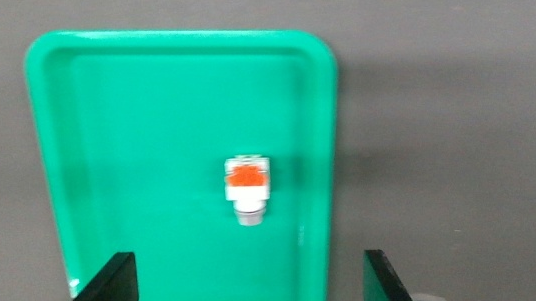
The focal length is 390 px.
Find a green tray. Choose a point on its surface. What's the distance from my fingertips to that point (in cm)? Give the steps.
Where the fingertips would meet: pixel (251, 276), depth ~ 16.4 cm
Green tray: pixel (143, 113), depth ~ 36.4 cm
Forward = object depth - fingertip depth = 36.4 - 16.4 = 20.0 cm
Right of the fingertips ~ -11.4 cm
Down from the fingertips ~ -7.8 cm
Distance = sqrt(forward**2 + right**2 + down**2) = sqrt(20.0**2 + (-11.4)**2 + (-7.8)**2) = 24.3 cm
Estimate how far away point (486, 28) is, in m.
0.331
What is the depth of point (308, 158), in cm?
35.9
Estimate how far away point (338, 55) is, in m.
0.342
